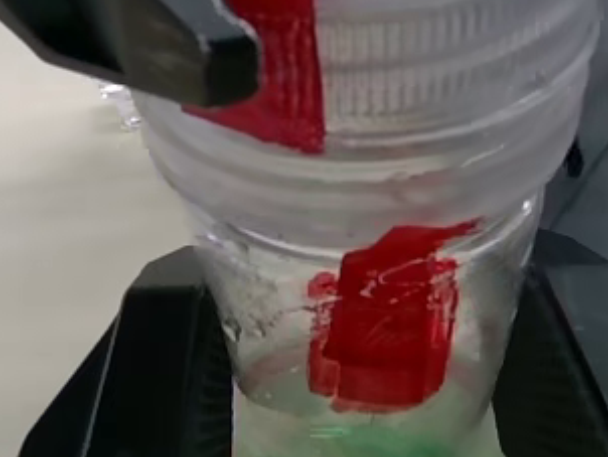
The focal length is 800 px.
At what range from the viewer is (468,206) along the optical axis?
64 millimetres

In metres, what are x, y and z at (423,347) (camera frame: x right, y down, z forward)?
(0.010, 0.010, 0.069)

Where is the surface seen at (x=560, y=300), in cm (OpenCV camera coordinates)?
(2.1, 0.6, 6.8)

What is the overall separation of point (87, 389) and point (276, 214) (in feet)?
0.07

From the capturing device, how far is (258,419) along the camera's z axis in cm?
7.9

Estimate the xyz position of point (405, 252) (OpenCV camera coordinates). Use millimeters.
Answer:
(8, 2, 66)

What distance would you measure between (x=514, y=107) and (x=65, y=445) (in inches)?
1.70

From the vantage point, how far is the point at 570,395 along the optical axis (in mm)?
64

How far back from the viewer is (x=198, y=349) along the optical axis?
68mm

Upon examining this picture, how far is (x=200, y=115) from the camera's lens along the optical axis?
59mm

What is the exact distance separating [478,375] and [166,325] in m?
0.03

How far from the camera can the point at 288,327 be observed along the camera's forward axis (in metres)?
0.07

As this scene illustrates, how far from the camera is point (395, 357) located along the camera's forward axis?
69mm

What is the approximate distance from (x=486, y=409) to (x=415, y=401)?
0.57 inches

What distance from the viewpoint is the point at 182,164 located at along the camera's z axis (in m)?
0.06

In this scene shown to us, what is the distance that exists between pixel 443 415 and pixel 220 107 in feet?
0.13

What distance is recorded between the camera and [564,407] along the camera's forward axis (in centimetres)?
6.5
